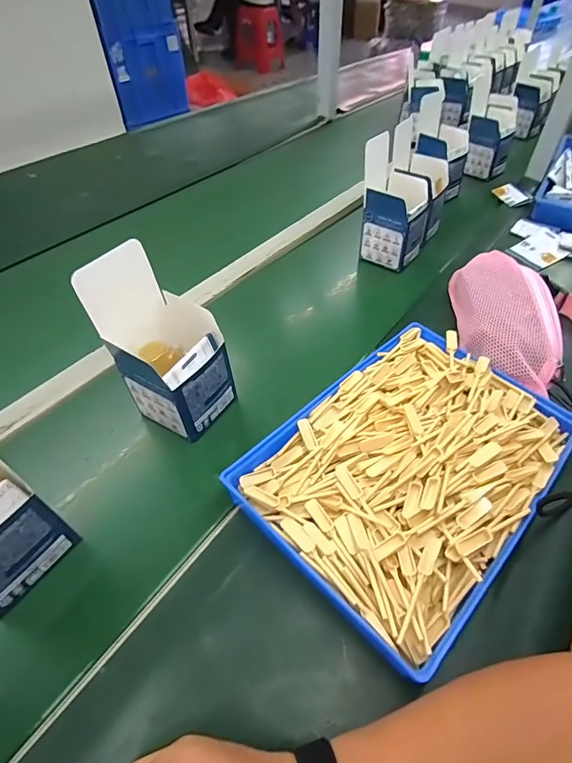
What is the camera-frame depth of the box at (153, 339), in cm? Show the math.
Opposite edges: (109, 251), (207, 430)
Actual span across the line of sight ≈ 21.3 cm
Apparent span = √((207 − 109)² + (430 − 251)²) = 204 px
Focal length ≈ 420 px
Distance from the camera = focal length × actual span ÷ apparent span = 420 × 21.3 ÷ 204 = 43.9 cm
